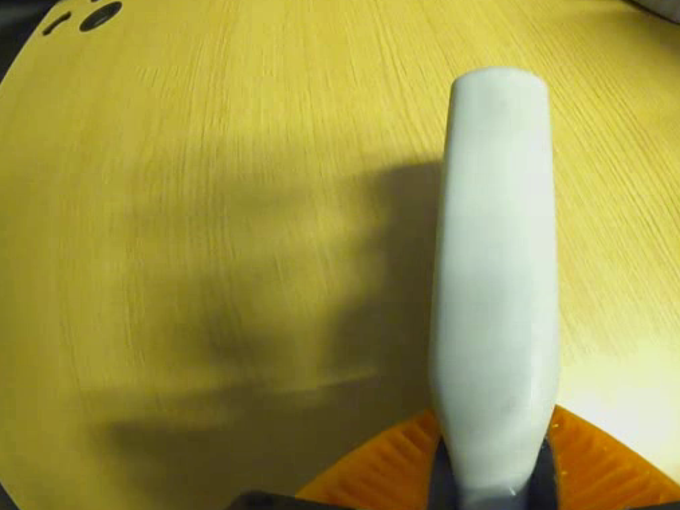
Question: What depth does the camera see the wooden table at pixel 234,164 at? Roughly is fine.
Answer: ~23 centimetres.

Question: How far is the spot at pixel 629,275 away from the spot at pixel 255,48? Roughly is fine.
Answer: ~28 centimetres.

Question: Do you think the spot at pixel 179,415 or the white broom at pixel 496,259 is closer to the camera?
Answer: The white broom at pixel 496,259.

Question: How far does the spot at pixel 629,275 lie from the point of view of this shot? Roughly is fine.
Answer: ~18 centimetres.

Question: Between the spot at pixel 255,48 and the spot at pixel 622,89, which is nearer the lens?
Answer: The spot at pixel 622,89.

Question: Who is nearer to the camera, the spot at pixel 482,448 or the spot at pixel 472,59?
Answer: The spot at pixel 482,448.

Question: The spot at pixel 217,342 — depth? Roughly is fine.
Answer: ~20 centimetres.

